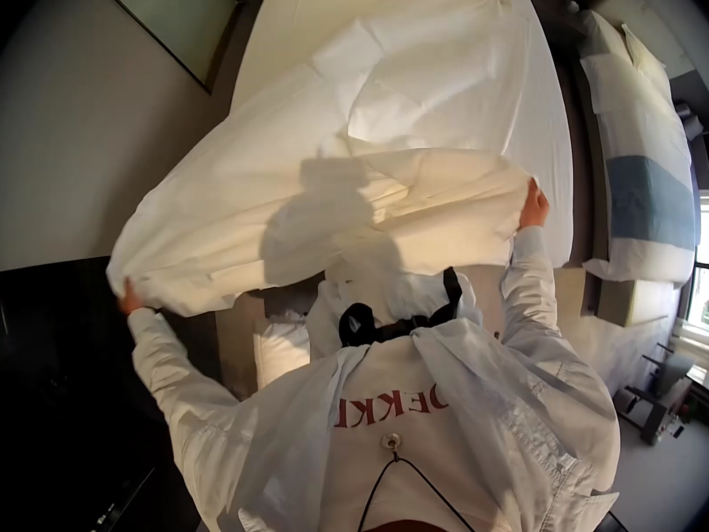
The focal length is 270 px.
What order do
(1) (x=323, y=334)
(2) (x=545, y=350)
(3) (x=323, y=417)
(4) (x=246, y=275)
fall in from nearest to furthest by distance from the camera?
(3) (x=323, y=417) < (2) (x=545, y=350) < (1) (x=323, y=334) < (4) (x=246, y=275)

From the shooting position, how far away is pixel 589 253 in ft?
4.419

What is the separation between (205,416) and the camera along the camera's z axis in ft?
0.849

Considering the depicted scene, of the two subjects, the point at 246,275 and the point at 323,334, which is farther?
the point at 246,275

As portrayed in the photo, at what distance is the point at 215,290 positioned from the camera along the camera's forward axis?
57.8 centimetres

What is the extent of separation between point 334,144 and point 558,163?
0.838 meters

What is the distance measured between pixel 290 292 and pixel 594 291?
1964 millimetres

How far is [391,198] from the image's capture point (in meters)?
0.566

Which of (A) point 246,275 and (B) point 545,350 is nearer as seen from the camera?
(B) point 545,350

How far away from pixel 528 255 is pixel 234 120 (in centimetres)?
74.3

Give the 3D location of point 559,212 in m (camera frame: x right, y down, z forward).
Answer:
(0.756, -0.195, 0.781)

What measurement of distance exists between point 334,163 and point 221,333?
1.258m

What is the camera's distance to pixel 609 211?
1.033 meters

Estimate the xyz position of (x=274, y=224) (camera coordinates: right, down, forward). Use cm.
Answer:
(-16.2, -8.2, 53.1)

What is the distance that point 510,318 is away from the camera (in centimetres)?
40.5

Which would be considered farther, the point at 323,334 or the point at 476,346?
the point at 323,334

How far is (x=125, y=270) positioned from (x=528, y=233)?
0.834m

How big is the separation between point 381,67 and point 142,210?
0.782m

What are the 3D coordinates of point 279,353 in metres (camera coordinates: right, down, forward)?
(-0.251, 0.291, 0.847)

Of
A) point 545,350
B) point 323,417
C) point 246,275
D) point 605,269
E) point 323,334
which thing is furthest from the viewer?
point 605,269

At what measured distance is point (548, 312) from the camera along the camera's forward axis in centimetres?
35.3

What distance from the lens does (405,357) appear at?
30.6 centimetres

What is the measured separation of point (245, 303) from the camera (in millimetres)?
1416
